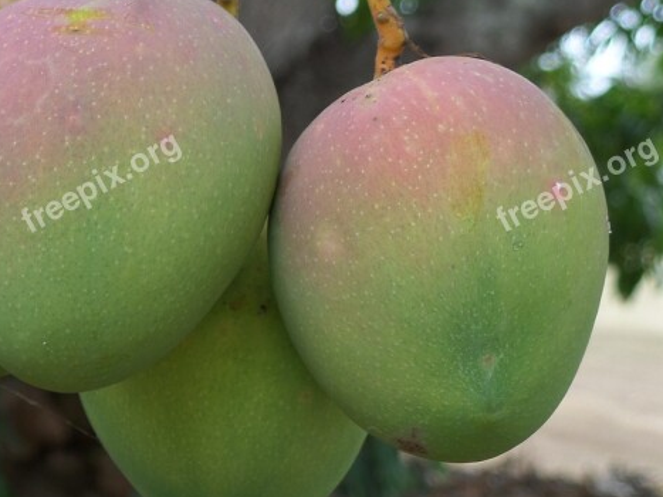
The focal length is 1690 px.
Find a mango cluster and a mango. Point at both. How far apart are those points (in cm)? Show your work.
Mango cluster: at (165, 261), depth ≈ 45.2 cm
Mango: at (440, 256), depth ≈ 45.4 cm
Offset across the image ≈ 7.4 cm
Depth offset = 45.4 - 45.2 = 0.2 cm
Total distance = √(offset across the image² + depth offset²) = √(7.4² + 0.2²) = 7.4 cm
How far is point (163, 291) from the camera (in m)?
0.455
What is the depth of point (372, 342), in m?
0.462
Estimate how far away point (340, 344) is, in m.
0.465
